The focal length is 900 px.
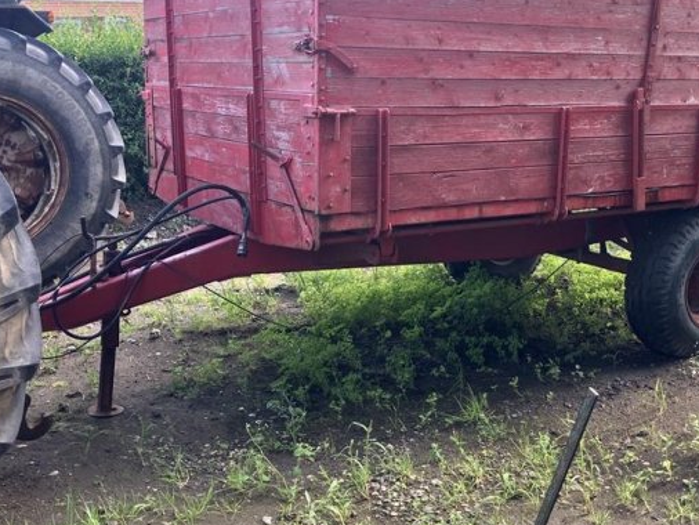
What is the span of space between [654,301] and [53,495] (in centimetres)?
320

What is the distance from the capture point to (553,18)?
4.08 meters

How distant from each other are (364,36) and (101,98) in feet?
7.55

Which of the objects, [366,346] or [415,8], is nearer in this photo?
[415,8]

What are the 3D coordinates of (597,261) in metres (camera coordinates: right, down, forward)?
(1.46, 0.00, 5.19)

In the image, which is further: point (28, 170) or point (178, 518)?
point (28, 170)

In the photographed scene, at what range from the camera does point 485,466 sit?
12.8 feet

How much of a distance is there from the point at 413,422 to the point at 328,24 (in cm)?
197

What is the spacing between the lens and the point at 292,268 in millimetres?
4092

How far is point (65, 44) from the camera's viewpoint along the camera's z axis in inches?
406

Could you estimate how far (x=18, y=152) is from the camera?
16.6ft

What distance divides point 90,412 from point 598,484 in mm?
2415

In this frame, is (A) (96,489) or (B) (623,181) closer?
(A) (96,489)

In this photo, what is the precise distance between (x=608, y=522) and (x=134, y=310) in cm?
379

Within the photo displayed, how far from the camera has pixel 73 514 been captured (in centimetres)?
350

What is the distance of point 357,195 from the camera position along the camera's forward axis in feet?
12.3

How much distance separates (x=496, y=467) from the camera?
3.89 metres

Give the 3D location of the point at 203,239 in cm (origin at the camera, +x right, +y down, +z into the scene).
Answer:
(-72, -12, 458)

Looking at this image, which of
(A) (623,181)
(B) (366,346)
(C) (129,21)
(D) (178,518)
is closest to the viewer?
(D) (178,518)

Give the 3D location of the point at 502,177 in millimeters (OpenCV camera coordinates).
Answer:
(711, -395, 4124)

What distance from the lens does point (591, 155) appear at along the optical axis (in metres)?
4.36

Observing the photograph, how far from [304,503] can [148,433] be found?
1043 mm

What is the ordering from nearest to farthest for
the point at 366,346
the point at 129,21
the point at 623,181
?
the point at 623,181 → the point at 366,346 → the point at 129,21
